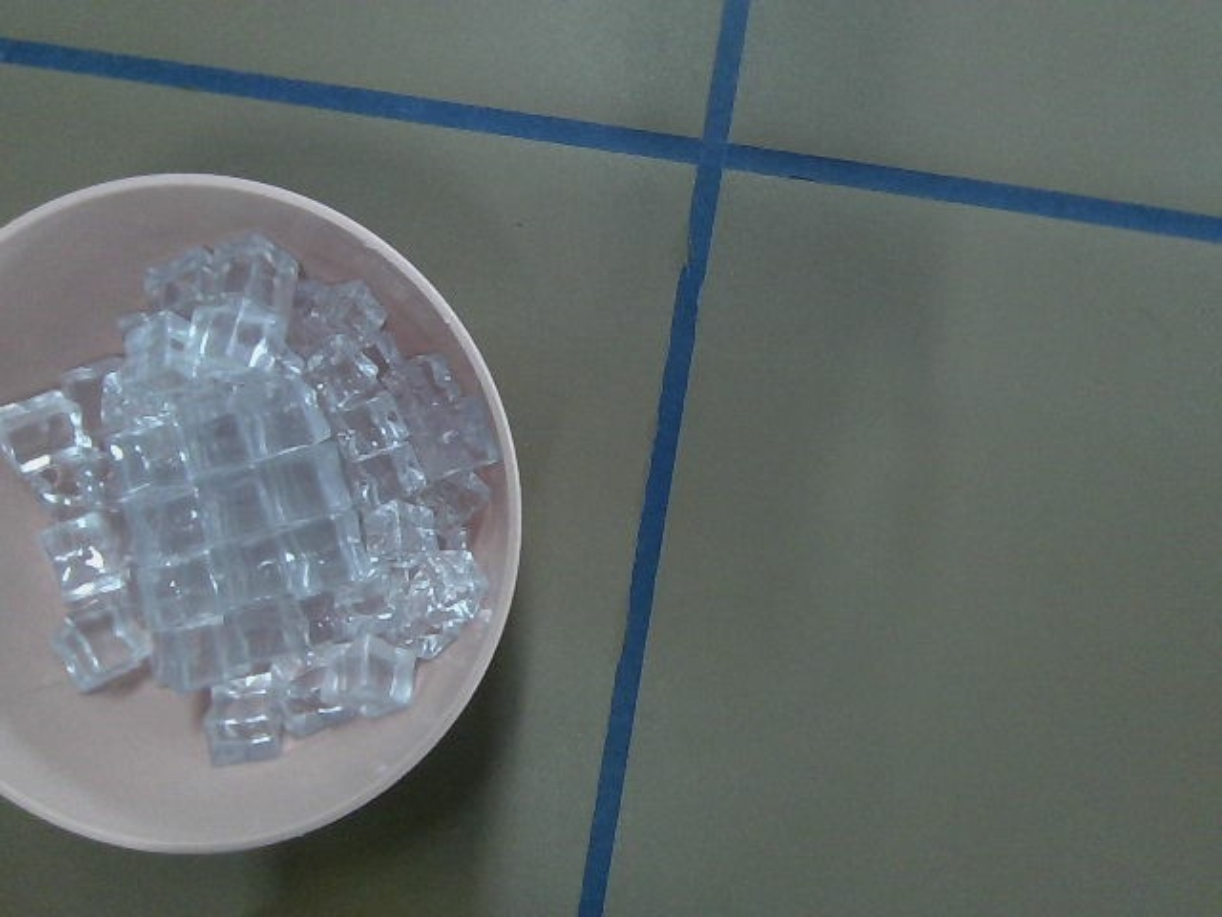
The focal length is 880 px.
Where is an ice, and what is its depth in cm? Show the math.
Location: (44, 425)
Edge pixels: (30, 399), (50, 459)
Size in pixels = sqrt((50 - 30)**2 + (459 - 399)**2) = 63 px
True size ~ 2.2 cm
Depth = focal length * true size / size in pixels = 880 * 2.2 / 63 = 30.7 cm
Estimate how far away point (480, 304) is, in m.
0.35
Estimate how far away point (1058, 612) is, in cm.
35.2
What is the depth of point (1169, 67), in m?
0.35
